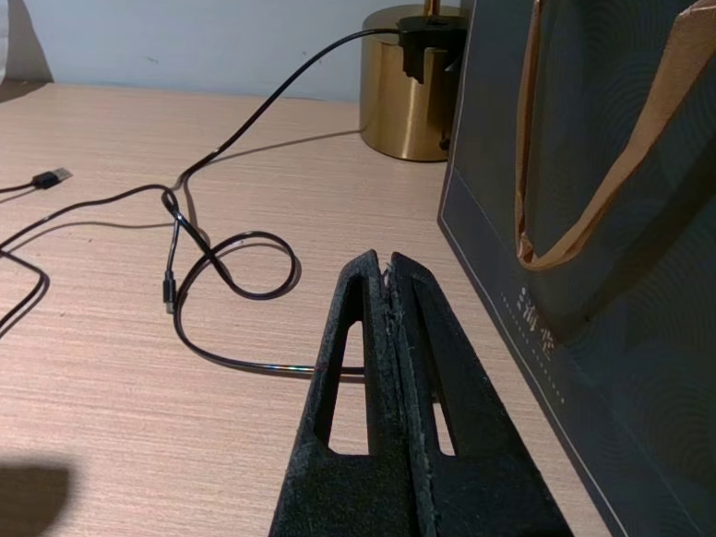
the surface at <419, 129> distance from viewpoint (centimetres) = 53.6
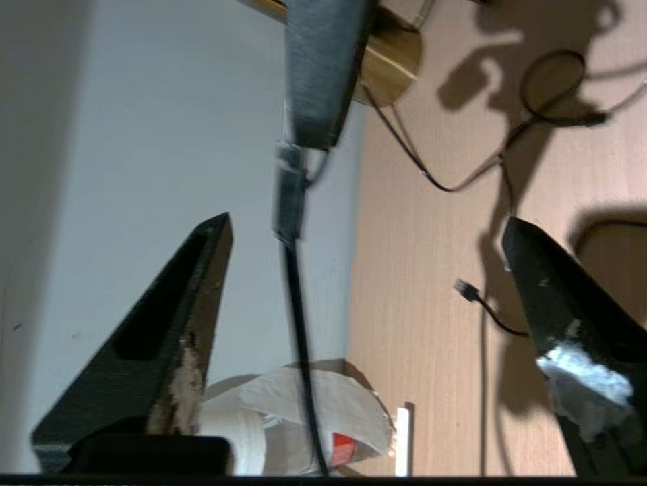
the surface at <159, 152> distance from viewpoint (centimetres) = 47.2
